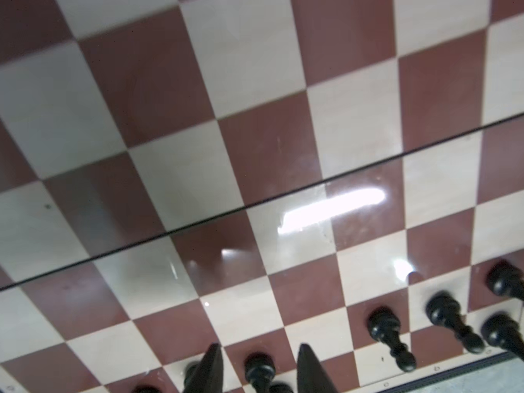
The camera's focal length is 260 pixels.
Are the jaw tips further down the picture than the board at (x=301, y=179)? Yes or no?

Yes

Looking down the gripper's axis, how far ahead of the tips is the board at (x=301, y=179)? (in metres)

0.030

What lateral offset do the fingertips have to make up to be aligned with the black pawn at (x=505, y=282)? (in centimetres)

11.7 to the right

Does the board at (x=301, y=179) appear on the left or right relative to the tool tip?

right

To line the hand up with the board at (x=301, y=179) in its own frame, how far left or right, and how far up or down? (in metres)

0.017 to the right / 0.052 up

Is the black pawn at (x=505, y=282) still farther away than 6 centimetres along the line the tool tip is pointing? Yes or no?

No

